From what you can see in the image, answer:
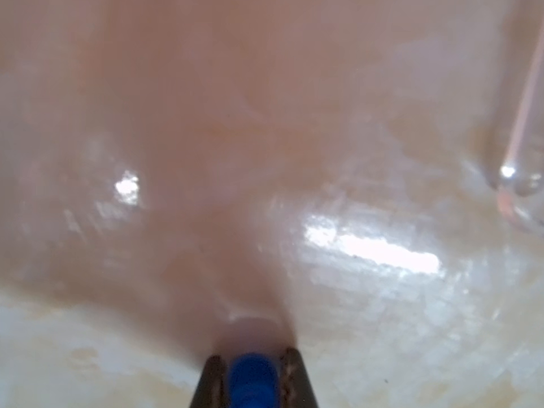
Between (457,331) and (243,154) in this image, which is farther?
(457,331)

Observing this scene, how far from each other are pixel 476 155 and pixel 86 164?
7.6 cm

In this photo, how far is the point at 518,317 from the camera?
9.9 centimetres

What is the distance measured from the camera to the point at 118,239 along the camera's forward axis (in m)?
0.082

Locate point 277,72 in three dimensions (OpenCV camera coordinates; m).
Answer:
(0.001, -0.022, 0.066)

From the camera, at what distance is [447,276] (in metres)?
0.092

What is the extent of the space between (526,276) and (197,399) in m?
0.076

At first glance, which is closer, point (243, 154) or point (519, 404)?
point (243, 154)

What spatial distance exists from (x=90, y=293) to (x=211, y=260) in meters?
0.031

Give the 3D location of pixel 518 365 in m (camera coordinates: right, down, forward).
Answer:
(0.062, 0.038, 0.108)

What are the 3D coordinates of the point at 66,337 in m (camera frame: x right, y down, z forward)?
(-0.052, 0.031, 0.097)

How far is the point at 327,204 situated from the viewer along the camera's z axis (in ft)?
0.264

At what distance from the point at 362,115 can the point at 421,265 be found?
0.123 feet

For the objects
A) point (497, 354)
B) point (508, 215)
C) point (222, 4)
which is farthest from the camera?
point (497, 354)

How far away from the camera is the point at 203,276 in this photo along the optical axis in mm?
89

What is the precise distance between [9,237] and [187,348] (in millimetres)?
49

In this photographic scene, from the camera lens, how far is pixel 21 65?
6.2 cm

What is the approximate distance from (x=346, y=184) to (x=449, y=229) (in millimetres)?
25

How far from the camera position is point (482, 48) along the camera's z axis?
6.6cm

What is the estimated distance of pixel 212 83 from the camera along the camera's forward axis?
66 millimetres

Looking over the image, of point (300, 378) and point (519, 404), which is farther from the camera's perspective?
point (519, 404)

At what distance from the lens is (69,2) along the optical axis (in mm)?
57

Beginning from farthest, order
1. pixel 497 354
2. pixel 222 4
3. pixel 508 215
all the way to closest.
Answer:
pixel 497 354, pixel 508 215, pixel 222 4
